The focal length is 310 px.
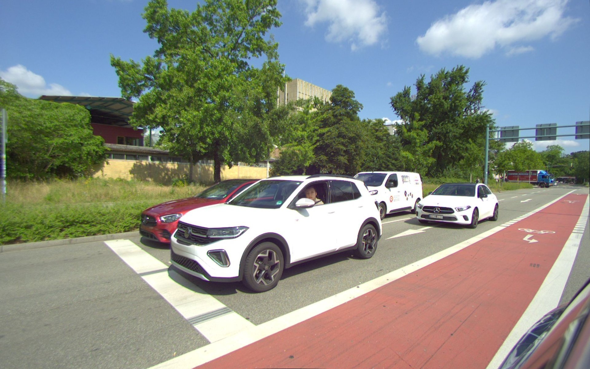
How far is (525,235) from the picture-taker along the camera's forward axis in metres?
8.16

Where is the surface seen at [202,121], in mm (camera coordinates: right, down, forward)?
(-4801, -3149, 16610)

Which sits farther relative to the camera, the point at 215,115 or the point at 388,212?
the point at 215,115

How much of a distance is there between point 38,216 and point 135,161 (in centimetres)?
2148

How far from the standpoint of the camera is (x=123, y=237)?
24.6ft

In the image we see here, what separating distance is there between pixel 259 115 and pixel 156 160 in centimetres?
2031

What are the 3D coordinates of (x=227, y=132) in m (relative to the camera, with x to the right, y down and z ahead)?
(-3.43, -2.48, 16.39)

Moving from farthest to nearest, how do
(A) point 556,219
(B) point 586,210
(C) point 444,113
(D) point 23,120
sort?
(C) point 444,113
(B) point 586,210
(D) point 23,120
(A) point 556,219

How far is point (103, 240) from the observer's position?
7.35m

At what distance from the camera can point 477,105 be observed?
50.1m

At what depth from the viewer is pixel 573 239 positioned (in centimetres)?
772

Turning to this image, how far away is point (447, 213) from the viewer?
31.3 ft

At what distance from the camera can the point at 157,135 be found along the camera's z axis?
18.7 metres

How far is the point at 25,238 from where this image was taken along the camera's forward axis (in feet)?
21.8

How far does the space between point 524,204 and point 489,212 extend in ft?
35.6

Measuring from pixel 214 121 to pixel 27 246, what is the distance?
37.1 feet

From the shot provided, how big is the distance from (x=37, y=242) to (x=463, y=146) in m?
52.3

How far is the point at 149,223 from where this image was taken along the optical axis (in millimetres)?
6684

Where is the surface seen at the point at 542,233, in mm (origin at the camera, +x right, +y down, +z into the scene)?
(7056, 1419, 8559)

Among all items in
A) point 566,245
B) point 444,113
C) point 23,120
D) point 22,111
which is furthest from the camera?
point 444,113

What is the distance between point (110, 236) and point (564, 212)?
59.6ft

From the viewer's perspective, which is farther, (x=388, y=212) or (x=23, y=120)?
(x=23, y=120)

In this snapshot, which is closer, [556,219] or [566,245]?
[566,245]
